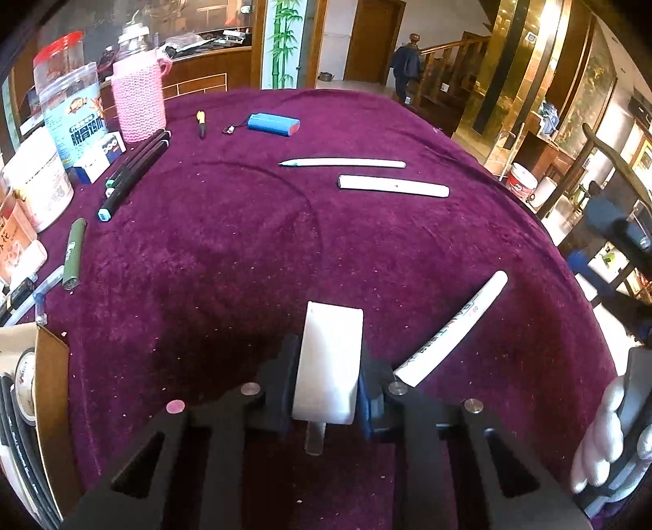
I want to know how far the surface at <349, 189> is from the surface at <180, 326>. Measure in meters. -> ~0.187 m
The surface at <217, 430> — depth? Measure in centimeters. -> ~5.4 cm
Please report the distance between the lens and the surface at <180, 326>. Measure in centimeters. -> ~13.3 cm
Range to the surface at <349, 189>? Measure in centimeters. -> ~23.1 cm
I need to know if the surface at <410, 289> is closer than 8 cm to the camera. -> no
